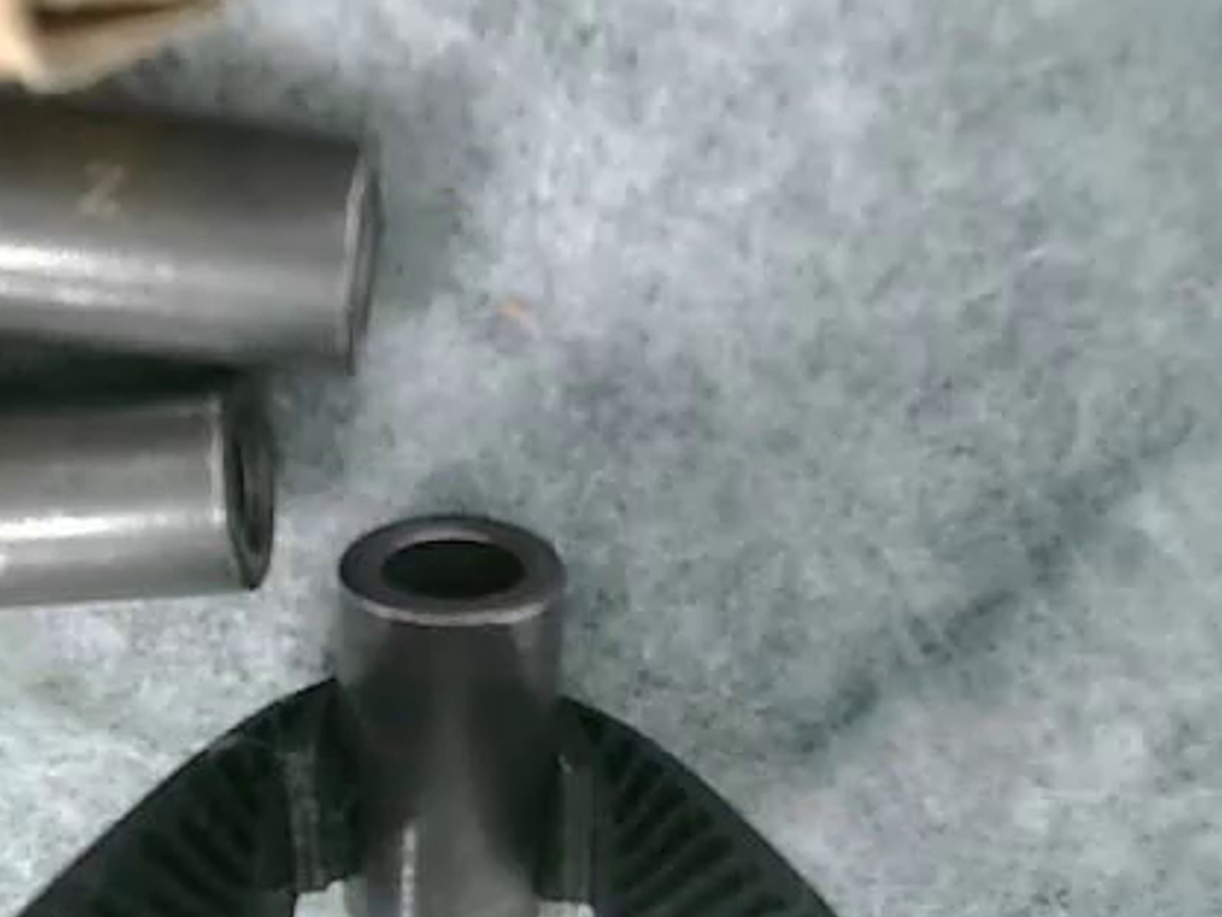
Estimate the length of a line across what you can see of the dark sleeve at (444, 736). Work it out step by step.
Actual size ≈ 1.7 cm
Edge pixels: (348, 743), (559, 729)
Size in the image = √((559 − 348)² + (743 − 729)²) = 211 px
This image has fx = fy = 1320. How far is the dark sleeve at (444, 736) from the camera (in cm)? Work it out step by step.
Depth = focal length × actual size ÷ size in the image = 1320 × 1.7 ÷ 211 = 10.6 cm
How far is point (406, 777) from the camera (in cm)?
10.5
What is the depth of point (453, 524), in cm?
11.1
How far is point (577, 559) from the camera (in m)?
0.116
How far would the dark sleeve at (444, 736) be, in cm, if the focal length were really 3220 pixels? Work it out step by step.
Depth = focal length × actual size ÷ size in the image = 3220 × 1.7 ÷ 211 = 25.9 cm
